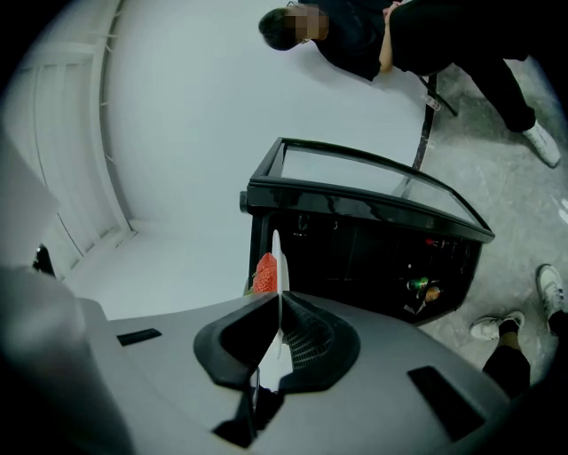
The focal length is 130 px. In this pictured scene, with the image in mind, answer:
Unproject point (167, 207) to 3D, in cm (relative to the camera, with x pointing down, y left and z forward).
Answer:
(-16.4, 105.3, 99.4)

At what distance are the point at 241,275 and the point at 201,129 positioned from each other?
1034 millimetres

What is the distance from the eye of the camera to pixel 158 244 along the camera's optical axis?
100.3cm

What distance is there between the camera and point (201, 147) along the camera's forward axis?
0.760 m

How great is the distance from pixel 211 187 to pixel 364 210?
1.013 meters

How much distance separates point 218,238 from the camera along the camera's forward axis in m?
1.161

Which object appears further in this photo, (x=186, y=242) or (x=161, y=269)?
(x=186, y=242)

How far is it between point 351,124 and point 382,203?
78.1 cm

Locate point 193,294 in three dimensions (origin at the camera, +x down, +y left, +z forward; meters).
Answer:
(0.447, 0.580, 0.724)

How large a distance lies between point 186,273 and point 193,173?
2.416ft

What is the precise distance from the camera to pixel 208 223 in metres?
1.083

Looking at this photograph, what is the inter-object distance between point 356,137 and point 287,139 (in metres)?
0.563

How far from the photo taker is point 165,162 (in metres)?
0.784

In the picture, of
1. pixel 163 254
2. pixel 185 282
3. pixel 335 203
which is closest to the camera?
pixel 335 203

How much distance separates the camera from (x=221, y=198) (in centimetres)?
96.6

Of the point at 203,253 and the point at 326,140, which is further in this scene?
the point at 203,253

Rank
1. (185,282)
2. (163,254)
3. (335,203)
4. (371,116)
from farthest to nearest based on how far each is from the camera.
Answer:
(163,254)
(185,282)
(371,116)
(335,203)

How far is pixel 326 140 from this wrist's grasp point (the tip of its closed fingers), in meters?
0.889

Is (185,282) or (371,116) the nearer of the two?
(371,116)

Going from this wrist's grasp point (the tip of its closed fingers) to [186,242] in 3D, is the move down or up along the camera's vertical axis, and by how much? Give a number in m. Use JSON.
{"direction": "down", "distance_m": 0.099}

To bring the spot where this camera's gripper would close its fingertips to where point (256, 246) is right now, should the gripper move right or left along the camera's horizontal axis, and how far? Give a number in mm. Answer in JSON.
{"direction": "left", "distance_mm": 49}

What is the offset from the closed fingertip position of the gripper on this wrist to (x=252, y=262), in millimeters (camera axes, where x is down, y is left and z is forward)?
(25, 59, 169)

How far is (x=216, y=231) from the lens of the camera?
1125 mm

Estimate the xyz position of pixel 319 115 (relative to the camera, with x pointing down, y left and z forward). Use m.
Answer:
(-0.651, -0.210, 0.649)

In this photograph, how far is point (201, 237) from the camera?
1150mm

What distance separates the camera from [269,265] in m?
0.138

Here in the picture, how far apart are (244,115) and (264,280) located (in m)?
0.924
